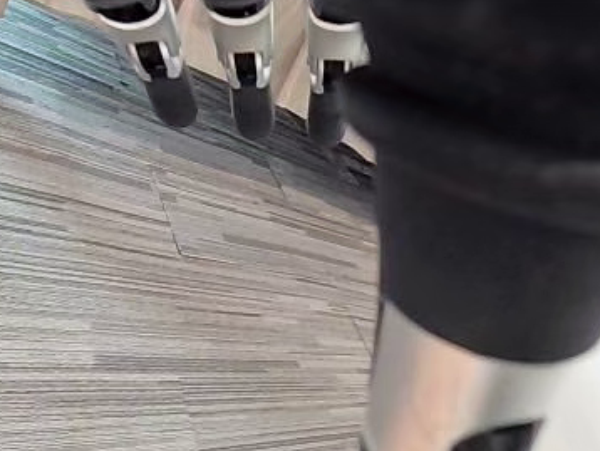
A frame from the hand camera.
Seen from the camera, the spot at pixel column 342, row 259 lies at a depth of 152.8 cm.
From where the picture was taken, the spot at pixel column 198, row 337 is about 91.1 cm away.
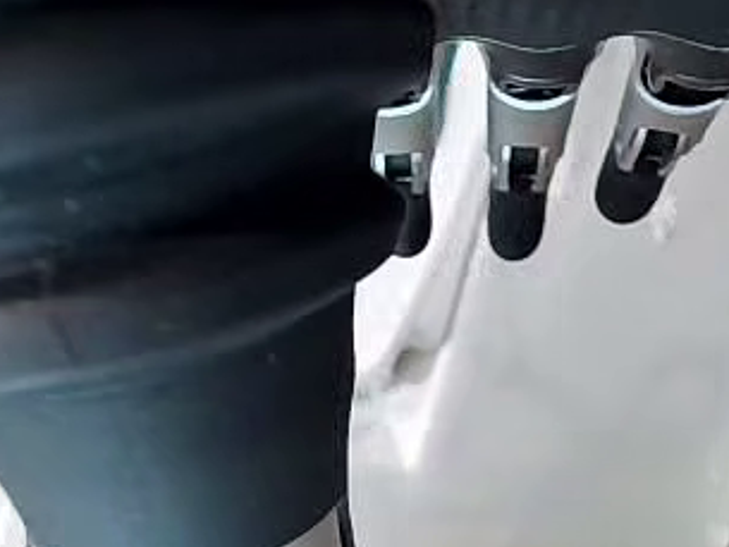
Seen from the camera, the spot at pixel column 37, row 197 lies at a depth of 4.6 cm.
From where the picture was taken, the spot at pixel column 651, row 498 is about 58.4 cm away.
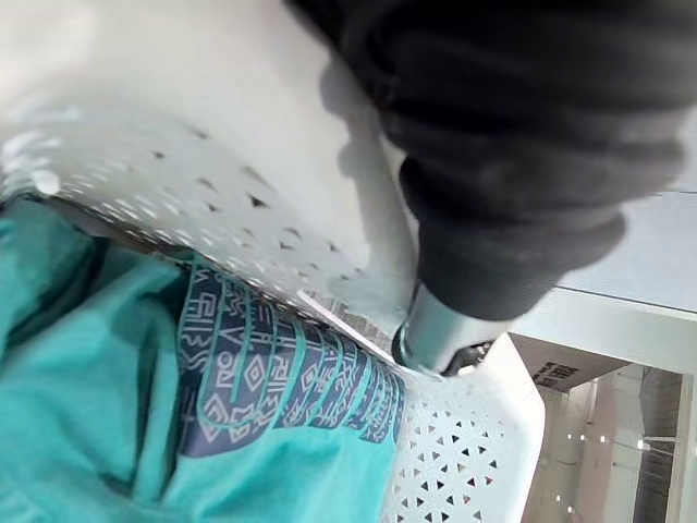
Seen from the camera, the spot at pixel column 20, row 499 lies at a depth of 9.8 cm.
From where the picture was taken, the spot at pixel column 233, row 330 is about 12.6 cm away.
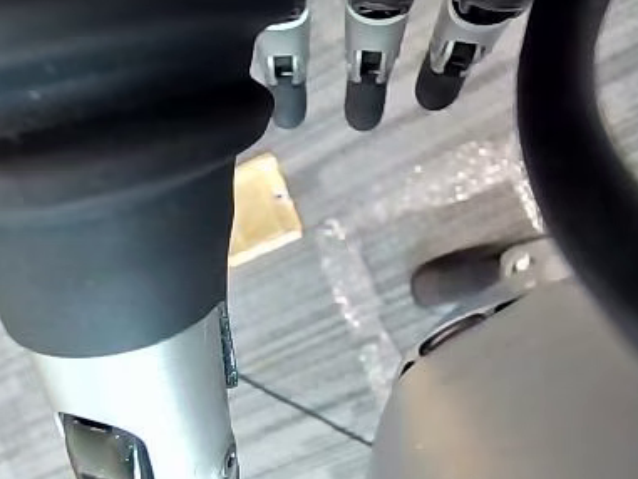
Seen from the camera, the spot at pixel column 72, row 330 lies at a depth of 6.1 cm.
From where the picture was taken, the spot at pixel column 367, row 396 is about 62.0 cm away.
